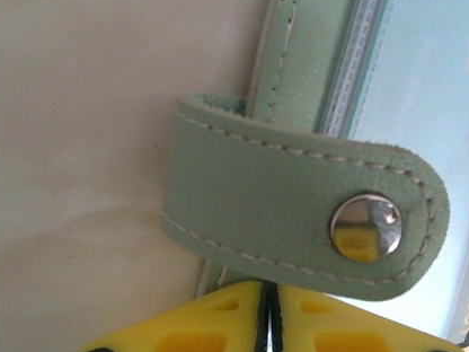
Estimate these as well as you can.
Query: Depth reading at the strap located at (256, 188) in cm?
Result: ~6.2 centimeters
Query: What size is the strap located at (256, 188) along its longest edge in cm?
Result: ~4.0 centimeters
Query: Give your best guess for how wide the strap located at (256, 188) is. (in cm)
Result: ~2.2 centimeters
